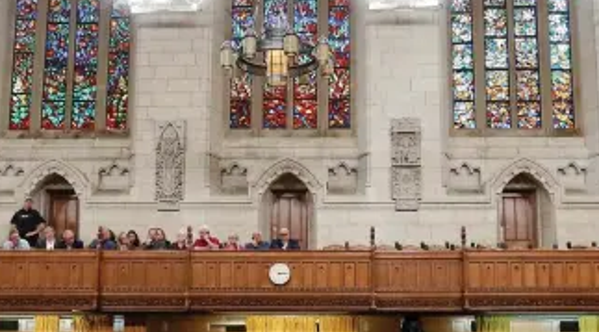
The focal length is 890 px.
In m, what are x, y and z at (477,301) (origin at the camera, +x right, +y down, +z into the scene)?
(2.65, 2.01, 13.13)

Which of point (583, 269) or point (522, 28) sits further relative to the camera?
point (522, 28)

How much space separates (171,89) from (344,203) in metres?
3.64

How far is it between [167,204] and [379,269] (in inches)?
163

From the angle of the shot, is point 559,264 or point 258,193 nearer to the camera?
point 559,264

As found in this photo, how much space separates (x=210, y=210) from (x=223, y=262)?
93.8 inches

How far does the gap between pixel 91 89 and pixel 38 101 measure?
100cm

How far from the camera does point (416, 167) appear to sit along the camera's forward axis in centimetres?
1540

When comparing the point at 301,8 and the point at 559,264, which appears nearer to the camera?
the point at 559,264

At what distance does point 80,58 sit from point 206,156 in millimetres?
3371

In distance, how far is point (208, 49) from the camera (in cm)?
1599

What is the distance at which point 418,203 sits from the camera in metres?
15.3

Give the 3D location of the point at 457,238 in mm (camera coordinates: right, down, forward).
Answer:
(2699, 1242, 15194)

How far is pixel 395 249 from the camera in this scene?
44.0 ft

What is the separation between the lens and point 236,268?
13.2 meters

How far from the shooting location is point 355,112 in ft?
53.8

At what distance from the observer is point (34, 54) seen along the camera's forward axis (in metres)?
16.9

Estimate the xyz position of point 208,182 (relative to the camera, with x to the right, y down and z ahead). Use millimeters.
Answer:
(-1585, 297, 15552)

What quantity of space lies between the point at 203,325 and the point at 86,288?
6.37 feet

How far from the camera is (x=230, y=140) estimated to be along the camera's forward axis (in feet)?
53.3

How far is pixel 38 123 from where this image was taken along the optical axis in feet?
54.4
